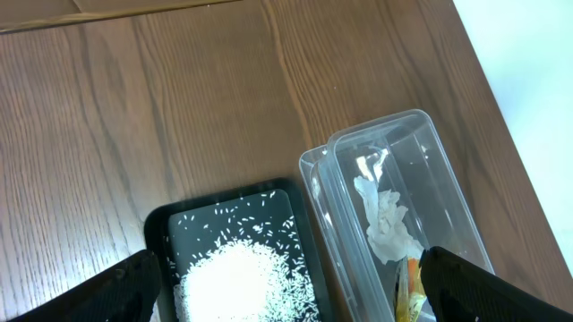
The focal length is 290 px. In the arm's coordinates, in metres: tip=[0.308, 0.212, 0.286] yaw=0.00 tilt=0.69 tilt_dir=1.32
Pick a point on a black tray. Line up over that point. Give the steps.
Black tray: at (172, 245)
Going straight down, the gripper lands at: (239, 233)
Gap right in the image ≈ -0.082 m
Gap up in the image ≈ -0.015 m
Image right, in the arm's axes = (cos(yaw), sin(yaw)) = (cos(0.00), sin(0.00)) = (1.000, 0.000)
Image up, in the arm's axes = (-sin(yaw), cos(yaw)) = (0.000, 1.000)
Move = gap right × image right + gap up × image up = -0.082 × (1.000, 0.000) + (-0.015) × (0.000, 1.000) = (-0.082, -0.015) m
New position = tip + move = (0.308, 0.212) + (-0.082, -0.015) = (0.226, 0.197) m
Length of the move = √((-0.082)² + (-0.015)²) = 0.083 m
Already lined up (within 0.02 m)? 0.083 ≥ 0.02, so no
